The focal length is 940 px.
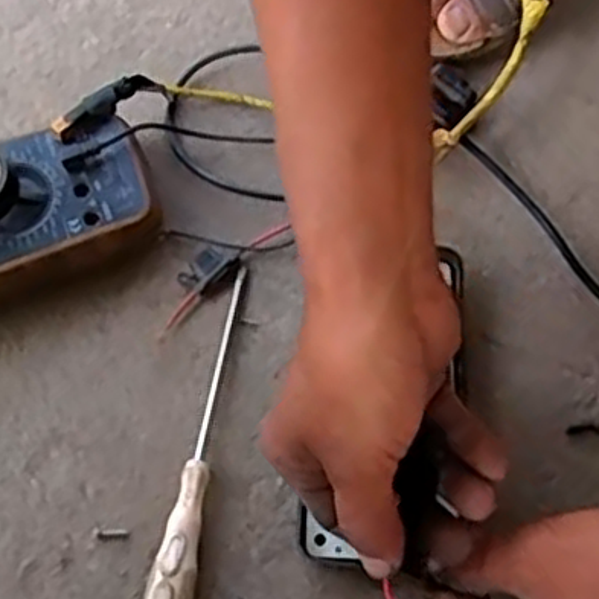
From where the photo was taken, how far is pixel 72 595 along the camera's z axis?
512mm

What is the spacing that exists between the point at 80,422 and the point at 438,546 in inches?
8.83

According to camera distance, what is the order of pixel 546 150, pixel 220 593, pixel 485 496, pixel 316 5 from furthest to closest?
1. pixel 546 150
2. pixel 220 593
3. pixel 485 496
4. pixel 316 5

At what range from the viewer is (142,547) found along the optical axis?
1.693 ft

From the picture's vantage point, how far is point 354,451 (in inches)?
14.86

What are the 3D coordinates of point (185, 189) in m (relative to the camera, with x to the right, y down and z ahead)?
(-0.073, -0.070, 0.593)

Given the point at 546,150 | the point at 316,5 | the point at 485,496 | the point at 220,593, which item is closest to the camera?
the point at 316,5

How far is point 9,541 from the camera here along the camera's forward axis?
52.5 centimetres

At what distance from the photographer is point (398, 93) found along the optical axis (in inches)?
14.75

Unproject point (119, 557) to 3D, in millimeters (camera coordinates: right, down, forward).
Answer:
(-96, 136, 516)

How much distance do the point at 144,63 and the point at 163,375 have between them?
215mm

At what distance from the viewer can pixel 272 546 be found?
0.515 meters

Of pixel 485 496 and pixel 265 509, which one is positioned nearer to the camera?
pixel 485 496

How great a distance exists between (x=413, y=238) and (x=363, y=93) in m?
0.062

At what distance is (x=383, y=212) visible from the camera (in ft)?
1.222

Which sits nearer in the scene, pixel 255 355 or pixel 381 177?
pixel 381 177

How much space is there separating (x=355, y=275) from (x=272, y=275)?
197 mm

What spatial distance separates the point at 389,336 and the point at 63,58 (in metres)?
0.367

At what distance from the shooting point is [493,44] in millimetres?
579

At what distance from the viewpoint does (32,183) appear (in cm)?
55.2

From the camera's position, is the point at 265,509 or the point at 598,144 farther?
the point at 598,144

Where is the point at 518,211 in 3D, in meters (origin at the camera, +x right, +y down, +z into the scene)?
(0.131, -0.053, 0.562)
